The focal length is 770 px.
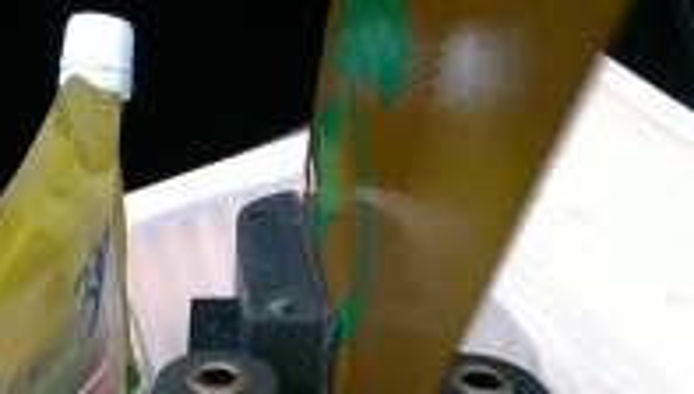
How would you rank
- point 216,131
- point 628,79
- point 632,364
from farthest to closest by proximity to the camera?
point 216,131 → point 628,79 → point 632,364

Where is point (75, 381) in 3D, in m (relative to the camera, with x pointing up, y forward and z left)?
(-0.051, 0.202, 0.074)

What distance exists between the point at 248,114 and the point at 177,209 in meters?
0.714

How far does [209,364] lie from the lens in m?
0.071

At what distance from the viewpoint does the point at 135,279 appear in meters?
0.324

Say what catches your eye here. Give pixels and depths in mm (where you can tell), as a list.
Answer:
- pouch (22, 318): 165 mm
- packet (470, 93)

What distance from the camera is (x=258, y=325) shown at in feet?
0.249

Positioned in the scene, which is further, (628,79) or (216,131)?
(216,131)

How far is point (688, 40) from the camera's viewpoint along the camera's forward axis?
1.358 metres

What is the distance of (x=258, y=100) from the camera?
1.012 m

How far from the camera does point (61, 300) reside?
180 mm

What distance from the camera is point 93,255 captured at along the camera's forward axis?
194mm

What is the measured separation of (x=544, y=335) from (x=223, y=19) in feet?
2.114

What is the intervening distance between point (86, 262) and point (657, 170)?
1.199 ft

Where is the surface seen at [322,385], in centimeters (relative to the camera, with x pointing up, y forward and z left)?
(-1.9, 7.8, 0.3)

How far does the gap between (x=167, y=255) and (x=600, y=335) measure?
8.09 inches

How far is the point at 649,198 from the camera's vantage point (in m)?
0.448

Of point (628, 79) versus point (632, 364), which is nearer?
point (632, 364)
